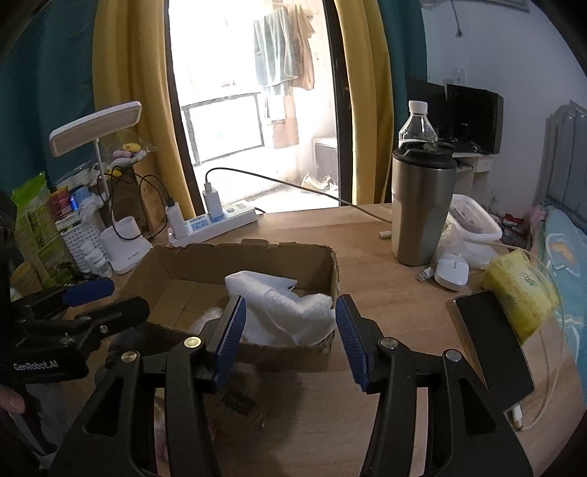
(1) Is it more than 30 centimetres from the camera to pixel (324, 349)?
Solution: Nope
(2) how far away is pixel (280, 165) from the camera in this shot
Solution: That's 209.0 centimetres.
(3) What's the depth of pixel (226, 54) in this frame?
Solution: About 134.0 centimetres from the camera.
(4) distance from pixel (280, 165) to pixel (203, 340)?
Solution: Close to 215.0 centimetres.
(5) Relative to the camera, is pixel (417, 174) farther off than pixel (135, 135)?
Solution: Nope
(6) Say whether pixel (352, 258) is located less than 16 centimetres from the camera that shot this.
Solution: Nope
